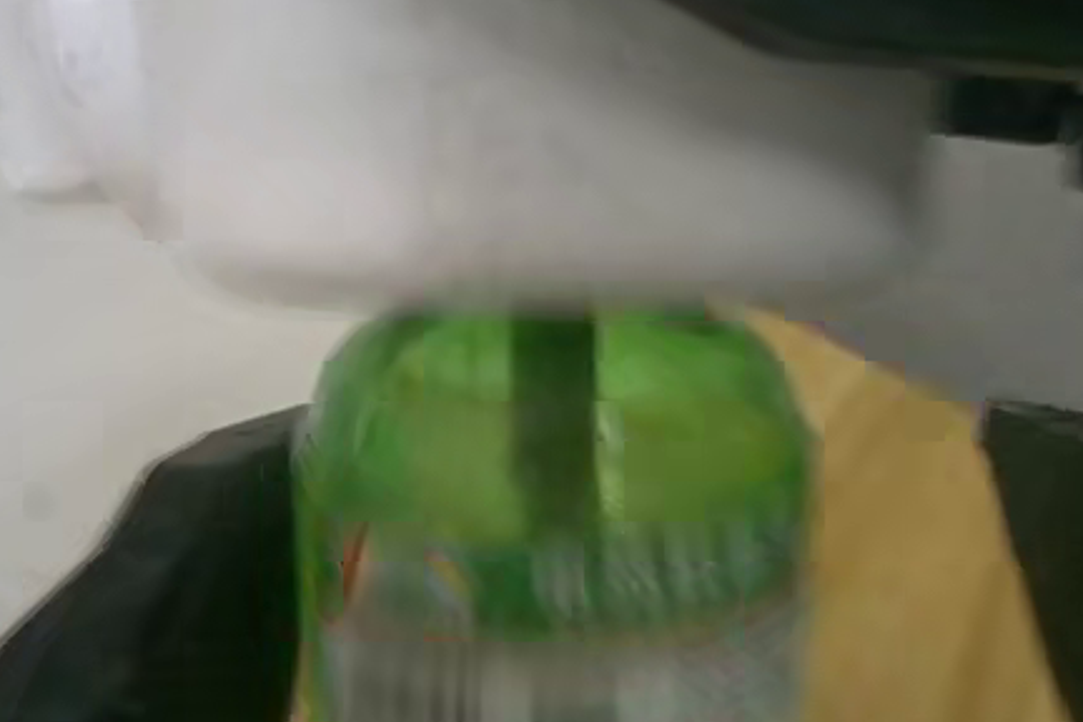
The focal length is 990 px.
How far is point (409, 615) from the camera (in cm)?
7.7
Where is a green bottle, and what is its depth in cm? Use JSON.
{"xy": [653, 537], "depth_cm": 7.6}
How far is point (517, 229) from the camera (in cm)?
5.7
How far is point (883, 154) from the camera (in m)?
0.060
